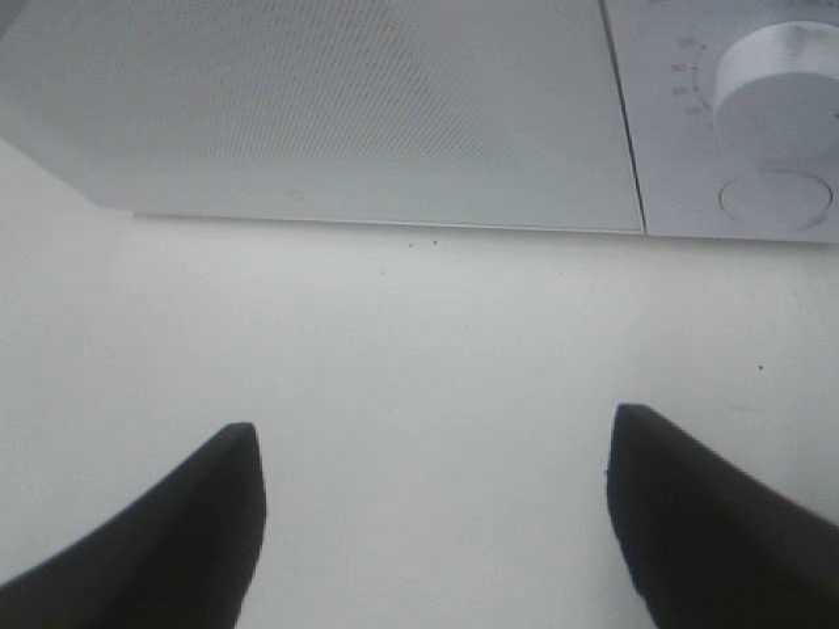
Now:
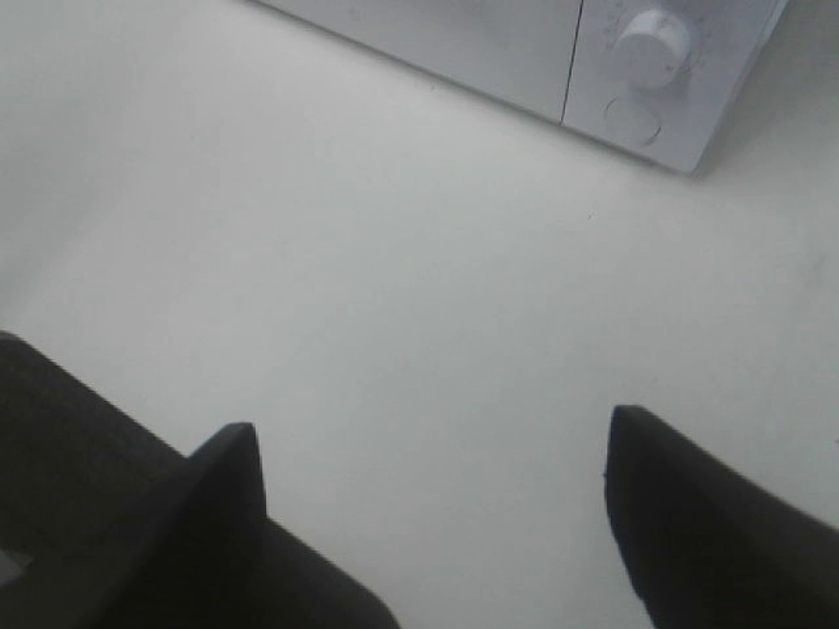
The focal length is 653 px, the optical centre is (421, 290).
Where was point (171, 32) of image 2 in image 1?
[75, 291]
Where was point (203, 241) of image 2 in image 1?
hidden
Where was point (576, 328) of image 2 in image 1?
hidden
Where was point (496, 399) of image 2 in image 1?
out of view
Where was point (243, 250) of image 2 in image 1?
hidden
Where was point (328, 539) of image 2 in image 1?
out of view
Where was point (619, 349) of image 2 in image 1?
out of view
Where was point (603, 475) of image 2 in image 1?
on the gripper
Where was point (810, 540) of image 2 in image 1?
on the gripper
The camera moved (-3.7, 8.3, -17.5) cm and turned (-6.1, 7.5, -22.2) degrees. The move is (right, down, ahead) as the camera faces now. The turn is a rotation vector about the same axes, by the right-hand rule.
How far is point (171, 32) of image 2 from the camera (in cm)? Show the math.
In image 1: (75, 291)
Lens distortion: small
Corrected for the turn = (75, 291) rotated by (6.1, -7.5, 22.2) degrees = (-6, 58)
Parallax in x = -6 - 171 = -177 px
Pixels from centre = -6 - 421 = -427 px
Depth = (focal length * move right - pixels from centre * move ahead) / parallax = (653 * (-3.7) - (-427) * (-17.5)) / (-177) = (-2416.1 - 7472.5) / (-177) = -9888.6 / (-177) = 55.9 cm
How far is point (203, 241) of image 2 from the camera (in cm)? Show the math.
In image 1: hidden, so can't triangulate
Depth by eye ~ 45.8 cm
